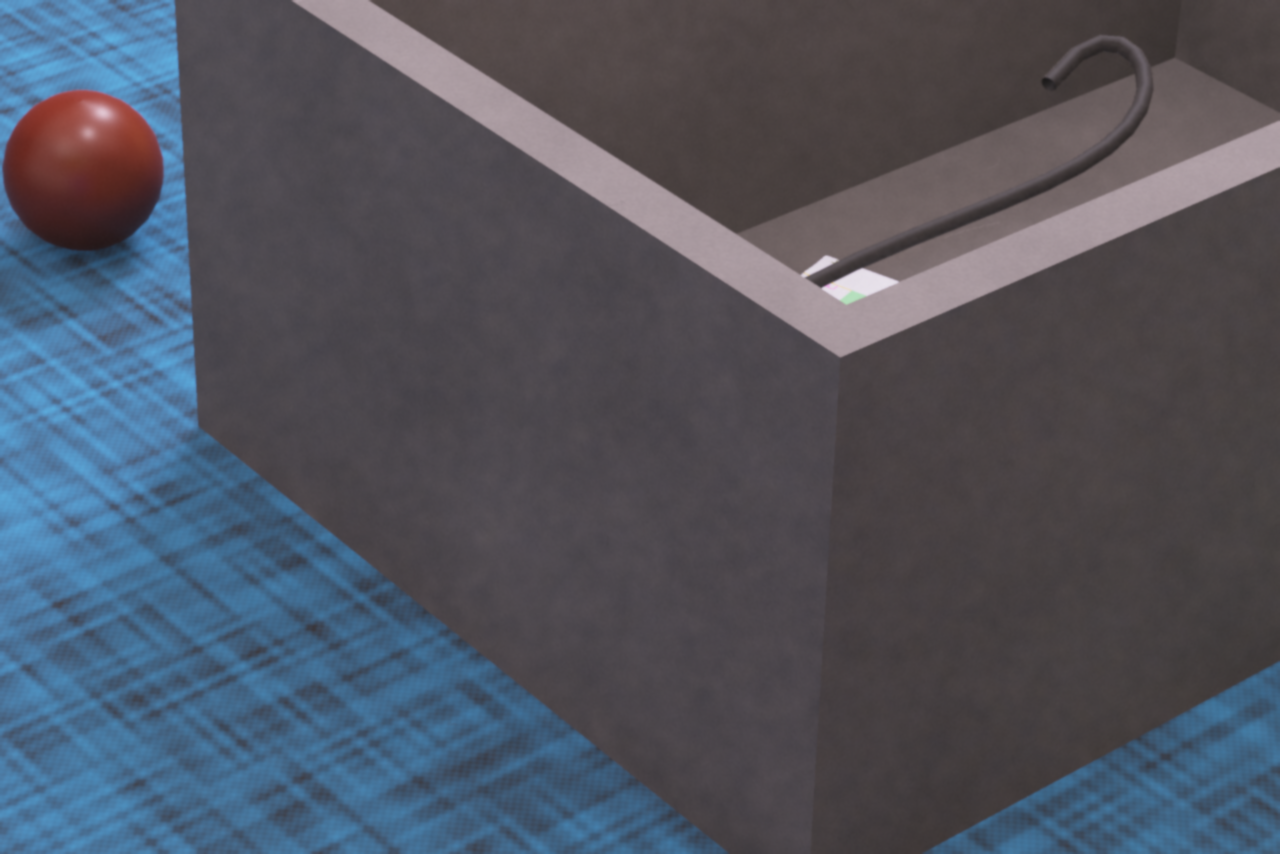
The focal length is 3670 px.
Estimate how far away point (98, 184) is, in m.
0.83
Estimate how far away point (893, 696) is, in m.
0.65
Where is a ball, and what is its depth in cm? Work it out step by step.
Location: (83, 170)
Edge pixels: (83, 90), (83, 250)
Span in the image = 250 - 90 = 160 px
Actual span ≈ 3.6 cm
Depth = focal length * actual span / span in the image = 3670 * 3.6 / 160 = 82.6 cm
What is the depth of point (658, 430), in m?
0.65
